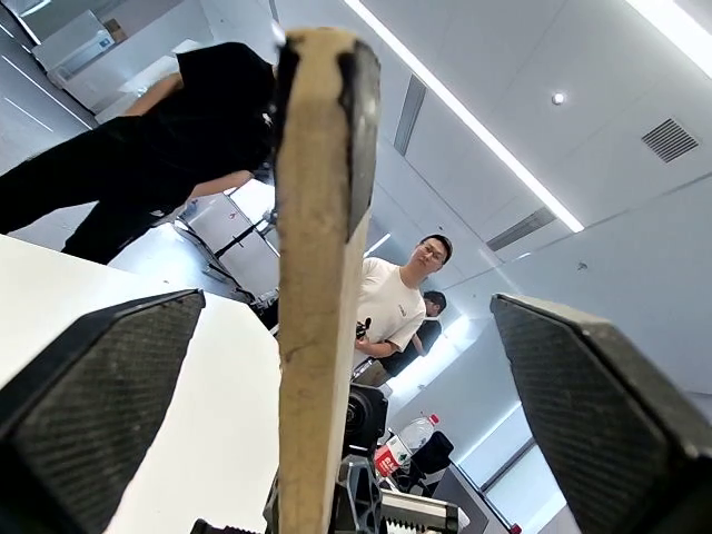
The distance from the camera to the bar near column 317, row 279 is 5.8 cm.
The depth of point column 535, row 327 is 7.6 cm.
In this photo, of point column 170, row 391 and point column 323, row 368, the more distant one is point column 170, row 391.
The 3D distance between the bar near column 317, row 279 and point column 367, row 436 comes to 20.2 cm.
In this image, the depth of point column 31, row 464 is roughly 4.3 cm.
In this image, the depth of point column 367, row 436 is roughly 23.0 cm.
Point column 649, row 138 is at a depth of 183.0 cm.
